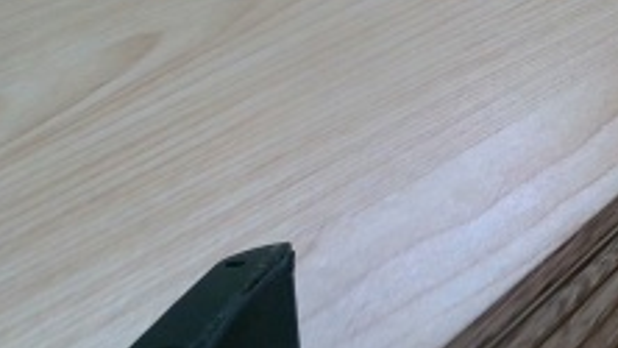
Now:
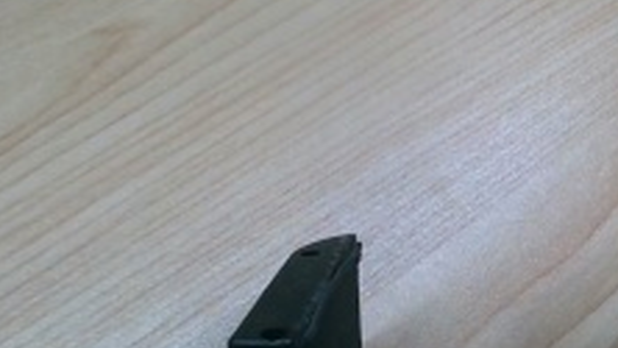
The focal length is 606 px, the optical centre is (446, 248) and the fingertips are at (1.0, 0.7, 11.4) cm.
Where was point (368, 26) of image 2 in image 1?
[429, 3]
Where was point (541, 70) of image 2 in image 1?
[554, 37]
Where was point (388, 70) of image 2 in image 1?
[443, 32]
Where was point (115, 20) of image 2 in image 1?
out of view
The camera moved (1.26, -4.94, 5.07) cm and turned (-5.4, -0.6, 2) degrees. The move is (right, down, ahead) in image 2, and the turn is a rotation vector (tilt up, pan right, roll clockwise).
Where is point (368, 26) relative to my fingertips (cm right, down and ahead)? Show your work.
In image 1: (429, 3)
Lens distortion: small
Without the rotation = (429, 3) rotated by (5.4, 0.6, -2) degrees = (425, -66)
Disparity in y = -66 - 26 = -92 px
Pixels from centre = -66 - 248 = -314 px
Depth = (focal length * move down - pixels from centre * move ahead) / disparity = (606 * (-4.94) - (-314) * 5.07) / (-92) = (-2993.64 - (-1591.98)) / (-92) = -1401.66 / (-92) = 15.2 cm
Right of the camera = (x - centre x) * depth / focal length = (368 - 446) * 15.2 / 606 = -2.0 cm
Down from the camera = (y - centre y) * depth / focal length = (26 - 248) * 15.2 / 606 = -5.6 cm
Offset = (right, down, depth) - fingertips = (-2.0, -5.6, 15.2) - (1.0, 0.7, 11.4) = (-3.0, -6.3, 3.8) cm
Between the fingers? no
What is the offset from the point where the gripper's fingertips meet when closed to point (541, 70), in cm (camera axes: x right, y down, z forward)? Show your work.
In image 1: (554, 37)
Lens distortion: small
Without the rotation = (554, 37) rotated by (5.4, 0.6, -2) degrees = (556, -34)
Disparity in y = -34 - 70 = -104 px
Pixels from centre = -34 - 248 = -282 px
Depth = (focal length * move down - pixels from centre * move ahead) / disparity = (606 * (-4.94) - (-282) * 5.07) / (-104) = (-2993.64 - (-1429.74)) / (-104) = -1563.9 / (-104) = 15.0 cm
Right of the camera = (x - centre x) * depth / focal length = (541 - 446) * 15.0 / 606 = 2.4 cm
Down from the camera = (y - centre y) * depth / focal length = (70 - 248) * 15.0 / 606 = -4.4 cm
Offset = (right, down, depth) - fingertips = (2.4, -4.4, 15.0) - (1.0, 0.7, 11.4) = (1.4, -5.1, 3.6) cm
Between the fingers? no
